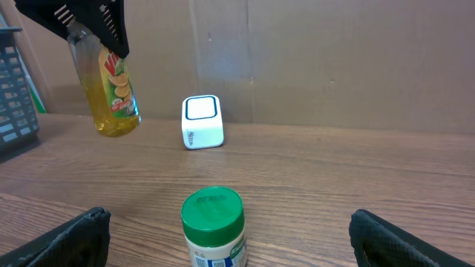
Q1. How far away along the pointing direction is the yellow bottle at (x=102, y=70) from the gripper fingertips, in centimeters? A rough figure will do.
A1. about 19 cm

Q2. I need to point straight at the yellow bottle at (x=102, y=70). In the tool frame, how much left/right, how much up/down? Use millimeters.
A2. left: 143 mm, up: 26 mm

